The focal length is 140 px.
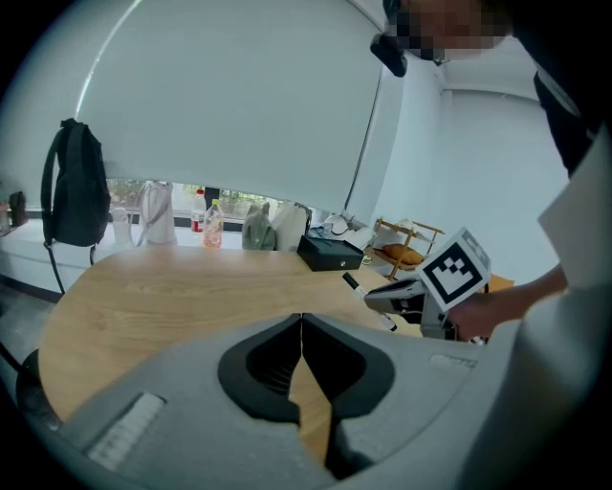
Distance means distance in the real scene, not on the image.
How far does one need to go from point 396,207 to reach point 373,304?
1132 mm

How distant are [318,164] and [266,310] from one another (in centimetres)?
87.8

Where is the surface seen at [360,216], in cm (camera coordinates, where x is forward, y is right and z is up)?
(101.5, 42.0, 18.7)

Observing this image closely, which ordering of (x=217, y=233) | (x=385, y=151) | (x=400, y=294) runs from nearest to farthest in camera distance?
1. (x=400, y=294)
2. (x=217, y=233)
3. (x=385, y=151)

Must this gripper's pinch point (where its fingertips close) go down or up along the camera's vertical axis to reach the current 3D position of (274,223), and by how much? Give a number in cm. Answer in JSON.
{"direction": "up", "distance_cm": 15.0}

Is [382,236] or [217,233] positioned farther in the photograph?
[382,236]

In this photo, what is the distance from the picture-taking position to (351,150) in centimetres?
93.0

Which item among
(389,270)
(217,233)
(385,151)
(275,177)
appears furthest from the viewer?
(389,270)

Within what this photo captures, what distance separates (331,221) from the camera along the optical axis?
1013mm

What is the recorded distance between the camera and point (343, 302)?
14.82 inches

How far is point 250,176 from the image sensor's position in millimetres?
683

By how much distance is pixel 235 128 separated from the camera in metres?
0.55

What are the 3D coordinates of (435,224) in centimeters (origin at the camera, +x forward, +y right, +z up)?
(133.2, 152.9, 20.5)

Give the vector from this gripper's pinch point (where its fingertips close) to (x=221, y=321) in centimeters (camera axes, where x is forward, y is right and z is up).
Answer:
(11.5, -16.0, -9.2)

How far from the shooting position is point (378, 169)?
89.4 cm

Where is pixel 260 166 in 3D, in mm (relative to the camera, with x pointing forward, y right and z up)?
(689, -227, 399)

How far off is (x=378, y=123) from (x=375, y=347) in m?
1.36

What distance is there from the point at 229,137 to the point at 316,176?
0.55 meters

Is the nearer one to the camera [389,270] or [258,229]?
[258,229]

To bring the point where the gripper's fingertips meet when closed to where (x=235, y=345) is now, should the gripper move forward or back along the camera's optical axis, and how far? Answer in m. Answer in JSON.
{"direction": "back", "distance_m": 0.051}

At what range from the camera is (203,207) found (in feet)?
1.90

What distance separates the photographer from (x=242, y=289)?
32.0 centimetres

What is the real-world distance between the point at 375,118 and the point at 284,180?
0.93 meters

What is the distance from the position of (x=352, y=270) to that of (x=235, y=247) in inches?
21.43

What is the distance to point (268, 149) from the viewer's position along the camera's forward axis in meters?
0.67

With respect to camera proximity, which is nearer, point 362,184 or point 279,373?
point 279,373

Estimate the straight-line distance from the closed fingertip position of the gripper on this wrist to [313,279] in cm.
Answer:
34.5
